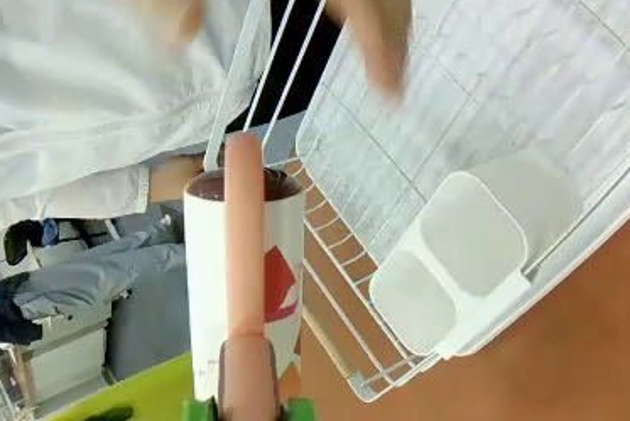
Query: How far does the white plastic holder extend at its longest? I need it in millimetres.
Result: 178 millimeters
